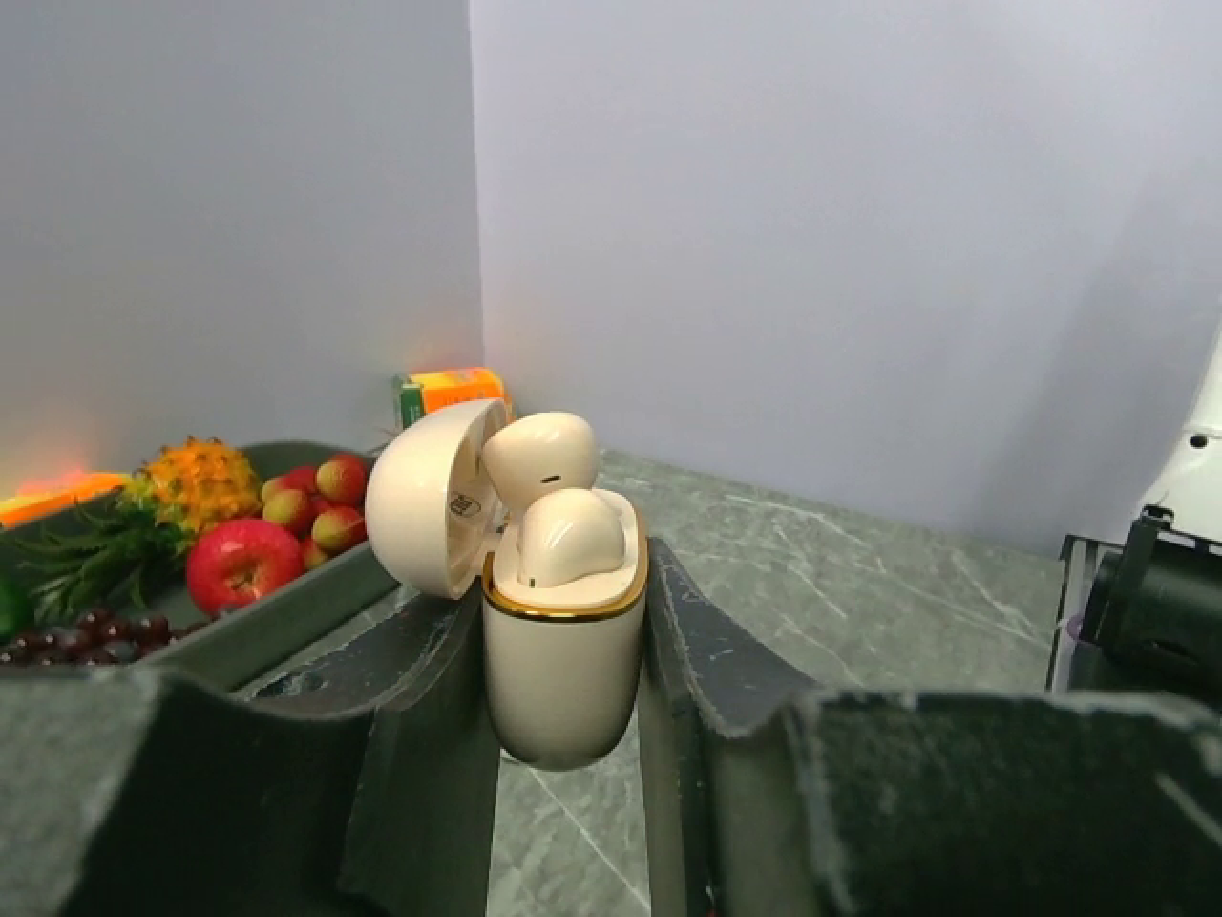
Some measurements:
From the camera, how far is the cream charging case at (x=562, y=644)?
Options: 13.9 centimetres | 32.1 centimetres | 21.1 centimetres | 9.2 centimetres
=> 9.2 centimetres
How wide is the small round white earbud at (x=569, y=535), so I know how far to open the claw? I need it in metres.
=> 0.014 metres
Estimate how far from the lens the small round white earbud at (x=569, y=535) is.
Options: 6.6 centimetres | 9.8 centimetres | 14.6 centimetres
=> 9.8 centimetres
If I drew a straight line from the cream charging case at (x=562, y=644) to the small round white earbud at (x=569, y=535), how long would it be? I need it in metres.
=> 0.014 metres
